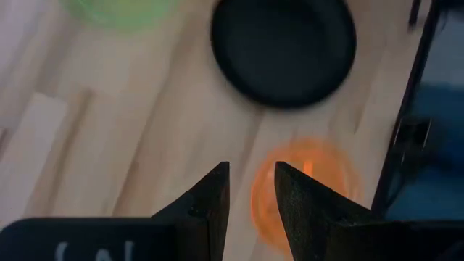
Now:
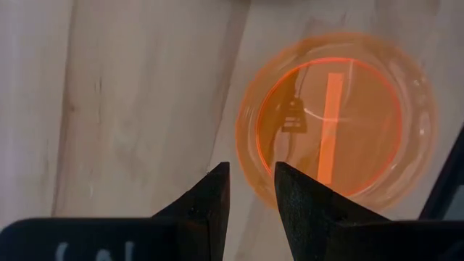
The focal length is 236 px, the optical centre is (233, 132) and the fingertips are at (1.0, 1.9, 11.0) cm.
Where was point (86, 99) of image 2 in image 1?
[151, 162]
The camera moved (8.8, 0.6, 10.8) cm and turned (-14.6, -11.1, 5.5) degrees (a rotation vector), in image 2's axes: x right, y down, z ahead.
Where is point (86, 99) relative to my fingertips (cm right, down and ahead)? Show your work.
In image 1: (151, 162)
Lens distortion: small
Without the rotation = (151, 162) rotated by (14.6, 11.1, -5.5) degrees = (200, 107)
Shift in x = 200 - 86 = 114 px
Pixels from centre = 200 - 233 = -33 px
Depth = (focal length × move right - pixels from centre × move ahead) / shift = (236 × 8.8 - (-33) × 10.8) / 114 = (2076.8 - (-356.4)) / 114 = 2433.2 / 114 = 21.3 cm
Right of the camera ≈ -13.4 cm
Down from the camera ≈ -3.0 cm
Offset = (right, down, depth) - fingertips = (-13.4, -3.0, 21.3) - (1.0, 1.9, 11.0) = (-14.4, -4.9, 10.3) cm
Between the fingers? no
